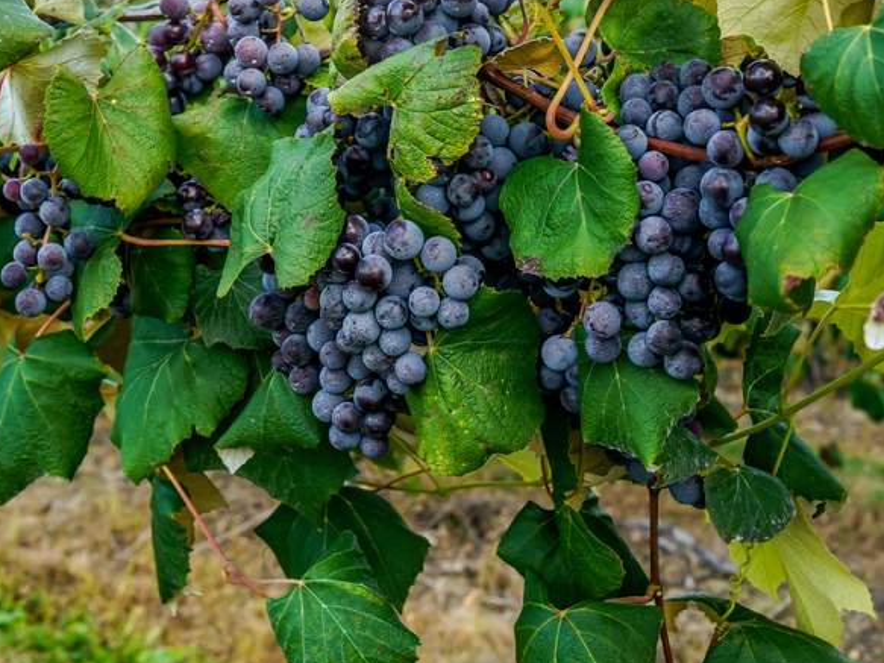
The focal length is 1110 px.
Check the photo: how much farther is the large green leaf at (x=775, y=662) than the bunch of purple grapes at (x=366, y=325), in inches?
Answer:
Approx. 4.3 inches.
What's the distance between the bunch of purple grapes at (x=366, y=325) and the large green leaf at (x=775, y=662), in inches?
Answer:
Approx. 11.7 inches.
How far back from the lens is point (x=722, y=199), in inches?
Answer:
Approx. 17.1 inches.
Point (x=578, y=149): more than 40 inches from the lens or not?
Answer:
Nope.
